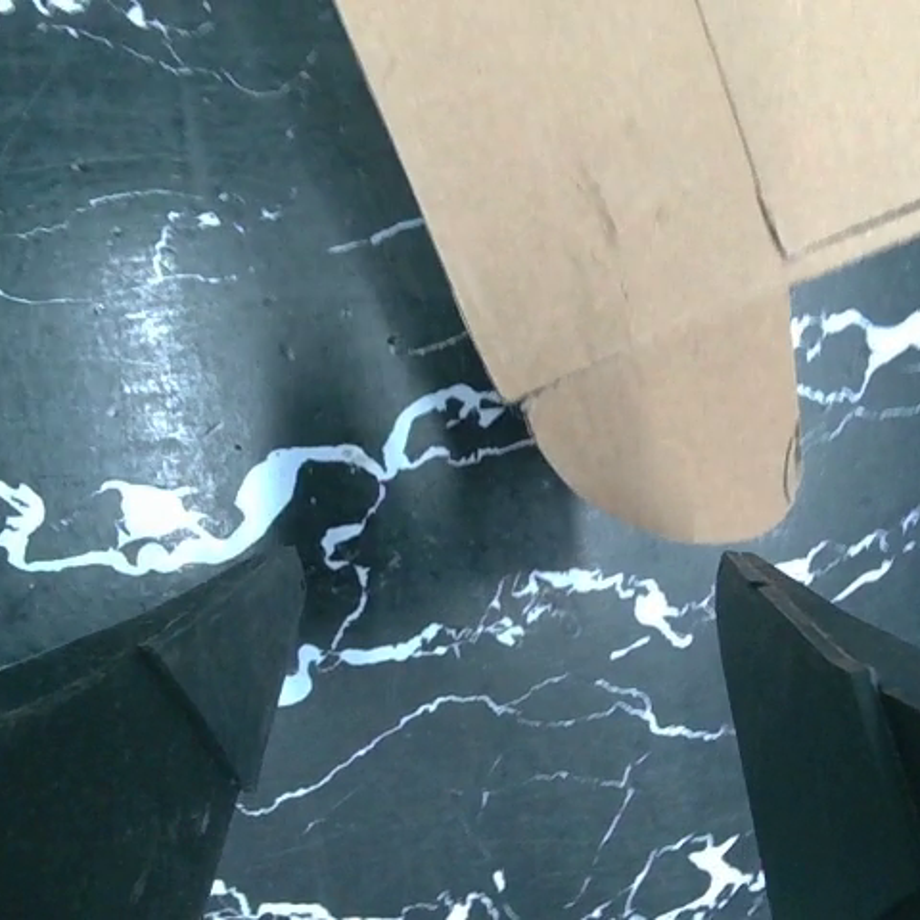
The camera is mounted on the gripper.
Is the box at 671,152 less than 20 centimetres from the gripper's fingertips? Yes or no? Yes.
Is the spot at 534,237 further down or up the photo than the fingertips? Up.
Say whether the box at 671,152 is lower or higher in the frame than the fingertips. Higher.
